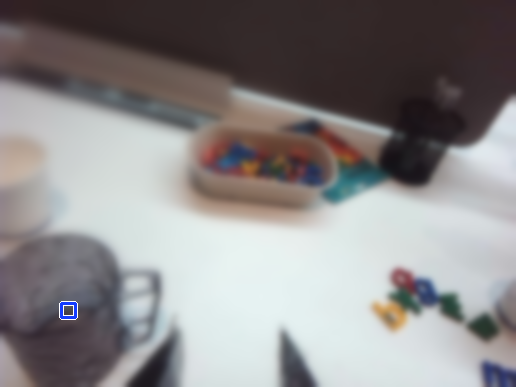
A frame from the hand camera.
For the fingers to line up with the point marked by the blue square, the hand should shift 15.8 centimeters to the left.
